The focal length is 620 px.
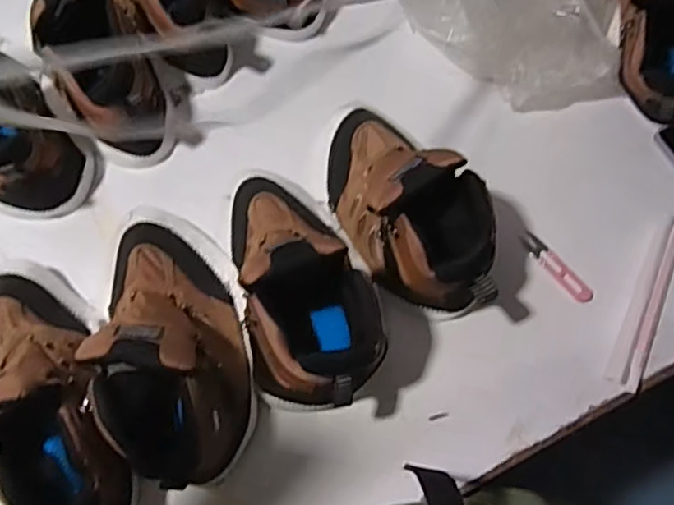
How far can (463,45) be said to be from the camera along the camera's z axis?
0.744 metres

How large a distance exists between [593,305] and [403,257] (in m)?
0.244

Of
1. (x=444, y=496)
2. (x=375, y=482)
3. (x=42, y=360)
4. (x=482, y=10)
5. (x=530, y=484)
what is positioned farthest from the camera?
(x=530, y=484)

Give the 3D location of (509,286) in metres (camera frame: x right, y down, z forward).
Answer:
(0.197, 0.039, 0.709)

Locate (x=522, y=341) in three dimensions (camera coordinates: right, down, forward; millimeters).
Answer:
(206, 98, 689)

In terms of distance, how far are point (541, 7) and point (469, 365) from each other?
1.403ft

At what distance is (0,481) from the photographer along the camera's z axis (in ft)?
1.707

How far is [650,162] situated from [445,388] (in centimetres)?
38.8

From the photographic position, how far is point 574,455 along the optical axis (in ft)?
4.216

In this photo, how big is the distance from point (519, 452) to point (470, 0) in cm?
50.8

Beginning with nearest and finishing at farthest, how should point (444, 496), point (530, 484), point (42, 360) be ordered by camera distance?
1. point (444, 496)
2. point (42, 360)
3. point (530, 484)

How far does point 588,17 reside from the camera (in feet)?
2.390

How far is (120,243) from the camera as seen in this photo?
676mm

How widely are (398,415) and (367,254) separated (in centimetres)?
17.4

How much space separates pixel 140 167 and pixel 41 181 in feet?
0.394

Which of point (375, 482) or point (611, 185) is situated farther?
point (611, 185)

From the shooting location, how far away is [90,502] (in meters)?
0.527

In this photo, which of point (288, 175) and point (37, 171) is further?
point (288, 175)

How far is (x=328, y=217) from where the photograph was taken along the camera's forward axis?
0.729 m

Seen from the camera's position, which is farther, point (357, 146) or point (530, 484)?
point (530, 484)

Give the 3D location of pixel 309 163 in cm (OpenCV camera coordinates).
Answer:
(-3.3, -10.9, 76.2)

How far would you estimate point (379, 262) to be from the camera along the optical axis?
66.2 centimetres

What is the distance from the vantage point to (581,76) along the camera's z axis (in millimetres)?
741
